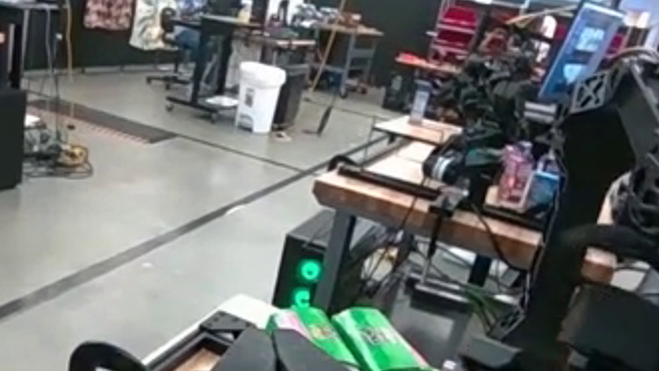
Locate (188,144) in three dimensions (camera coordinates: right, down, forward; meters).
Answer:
(-1.259, -0.363, 5.692)

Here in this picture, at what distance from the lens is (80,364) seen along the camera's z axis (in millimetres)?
710

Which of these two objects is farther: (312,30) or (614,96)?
(312,30)

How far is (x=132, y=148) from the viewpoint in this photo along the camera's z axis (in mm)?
5278

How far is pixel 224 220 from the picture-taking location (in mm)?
4113

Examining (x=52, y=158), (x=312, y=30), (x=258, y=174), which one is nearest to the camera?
(x=52, y=158)

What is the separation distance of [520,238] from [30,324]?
72.57 inches

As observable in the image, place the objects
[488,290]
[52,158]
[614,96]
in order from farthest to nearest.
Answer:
[52,158], [488,290], [614,96]

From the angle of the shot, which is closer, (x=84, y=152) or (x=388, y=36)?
(x=84, y=152)

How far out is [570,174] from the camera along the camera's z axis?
26.93 inches

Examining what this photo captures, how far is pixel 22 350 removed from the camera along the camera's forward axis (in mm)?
2236

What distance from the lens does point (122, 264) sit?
316.2 cm

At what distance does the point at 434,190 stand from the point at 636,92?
1.393m

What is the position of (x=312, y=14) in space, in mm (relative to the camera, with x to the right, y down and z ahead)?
(-189, -1575, 6250)

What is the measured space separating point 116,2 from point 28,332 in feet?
12.229

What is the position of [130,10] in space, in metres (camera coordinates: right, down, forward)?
(-1.685, -1.478, 5.419)

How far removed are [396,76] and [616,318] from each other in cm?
609.6

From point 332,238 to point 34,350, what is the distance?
1.205 meters

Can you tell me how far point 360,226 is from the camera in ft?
7.217

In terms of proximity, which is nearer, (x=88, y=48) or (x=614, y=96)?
(x=614, y=96)

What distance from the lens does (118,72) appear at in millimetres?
7058

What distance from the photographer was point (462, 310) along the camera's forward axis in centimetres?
300.1

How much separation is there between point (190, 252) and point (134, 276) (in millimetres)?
479
